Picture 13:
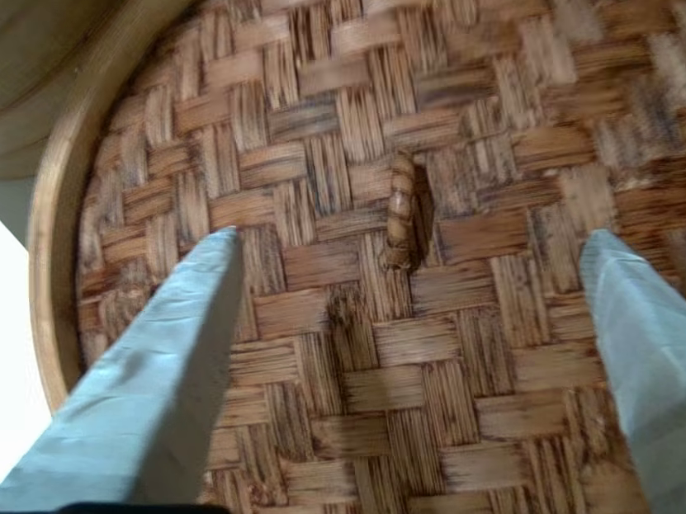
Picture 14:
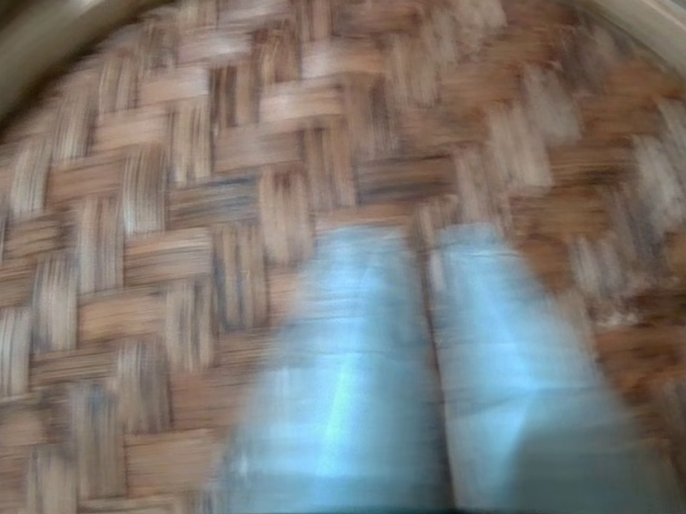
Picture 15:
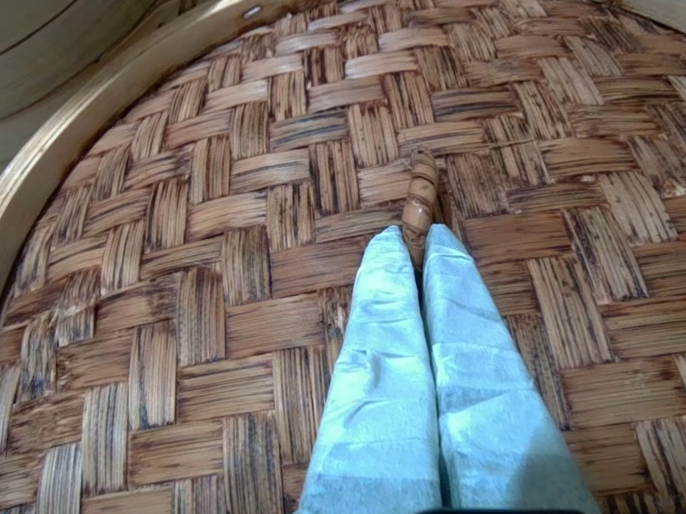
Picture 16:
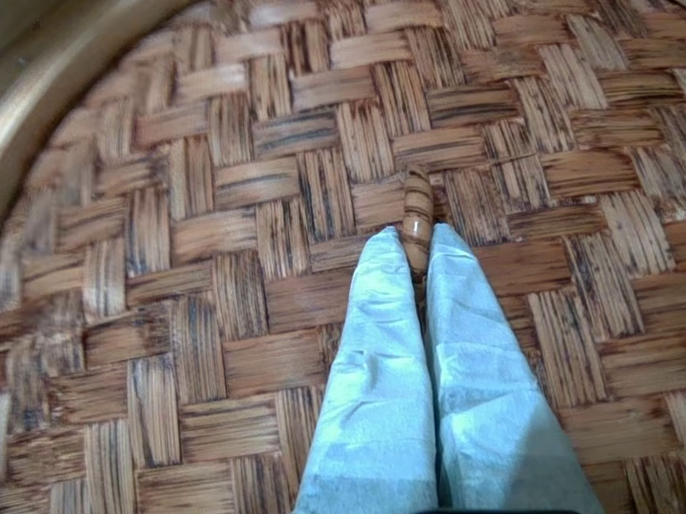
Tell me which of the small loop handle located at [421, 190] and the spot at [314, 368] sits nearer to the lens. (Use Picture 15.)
the spot at [314, 368]
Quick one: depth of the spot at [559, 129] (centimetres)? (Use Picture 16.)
approx. 14.4 centimetres
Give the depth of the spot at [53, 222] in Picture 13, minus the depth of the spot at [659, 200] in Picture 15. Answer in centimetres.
5.3 centimetres
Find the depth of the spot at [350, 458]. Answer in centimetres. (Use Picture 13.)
approx. 15.3 centimetres
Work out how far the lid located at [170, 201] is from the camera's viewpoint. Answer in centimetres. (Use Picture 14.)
approx. 14.8 centimetres
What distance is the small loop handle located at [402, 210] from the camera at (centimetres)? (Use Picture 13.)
approx. 15.7 centimetres
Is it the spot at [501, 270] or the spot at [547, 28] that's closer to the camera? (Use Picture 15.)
the spot at [501, 270]
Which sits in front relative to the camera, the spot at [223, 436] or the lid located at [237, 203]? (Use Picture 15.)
the spot at [223, 436]
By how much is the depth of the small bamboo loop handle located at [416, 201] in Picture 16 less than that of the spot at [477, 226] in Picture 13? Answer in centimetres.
2.2 centimetres
